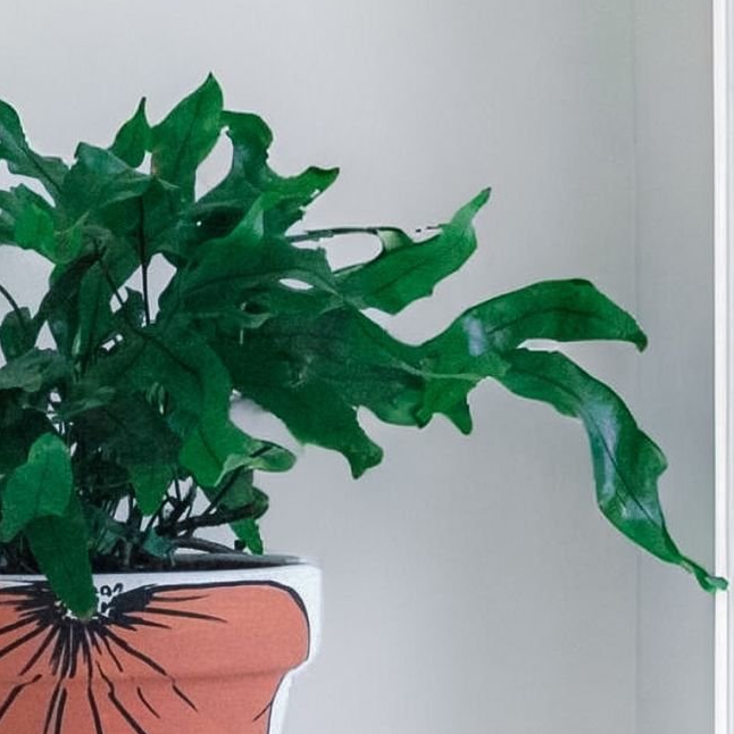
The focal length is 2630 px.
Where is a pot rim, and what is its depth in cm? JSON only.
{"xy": [173, 570], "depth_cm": 105.5}
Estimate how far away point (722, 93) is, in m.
1.139
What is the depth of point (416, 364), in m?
1.055
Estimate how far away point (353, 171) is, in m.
1.251
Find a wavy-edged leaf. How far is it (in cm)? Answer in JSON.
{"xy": [608, 451], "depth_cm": 109.0}
